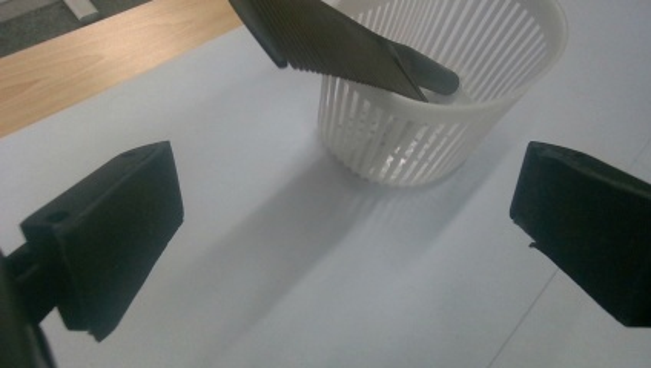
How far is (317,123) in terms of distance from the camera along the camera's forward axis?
24.5 cm

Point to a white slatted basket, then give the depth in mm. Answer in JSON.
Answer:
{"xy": [476, 112], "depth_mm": 145}

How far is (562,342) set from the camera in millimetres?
192

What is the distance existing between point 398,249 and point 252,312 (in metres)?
0.094

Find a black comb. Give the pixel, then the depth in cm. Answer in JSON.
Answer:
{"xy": [338, 40], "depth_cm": 12.4}

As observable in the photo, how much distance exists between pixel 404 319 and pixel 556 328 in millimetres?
92

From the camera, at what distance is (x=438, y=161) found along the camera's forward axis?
20.0cm

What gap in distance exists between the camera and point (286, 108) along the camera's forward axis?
24.9 centimetres

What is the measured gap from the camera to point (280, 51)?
8.6 cm

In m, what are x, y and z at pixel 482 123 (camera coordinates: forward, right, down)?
(0.165, 0.078, -0.030)

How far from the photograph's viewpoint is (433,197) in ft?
0.747

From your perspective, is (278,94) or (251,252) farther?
(278,94)

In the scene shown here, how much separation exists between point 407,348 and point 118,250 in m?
0.165

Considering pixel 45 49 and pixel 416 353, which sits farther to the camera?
pixel 45 49

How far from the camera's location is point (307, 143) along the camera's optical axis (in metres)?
0.236

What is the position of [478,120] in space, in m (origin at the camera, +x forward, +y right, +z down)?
(0.156, 0.072, -0.030)

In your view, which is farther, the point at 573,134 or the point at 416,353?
the point at 573,134

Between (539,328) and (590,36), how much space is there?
303 mm

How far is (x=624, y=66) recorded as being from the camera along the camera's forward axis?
31.3 centimetres
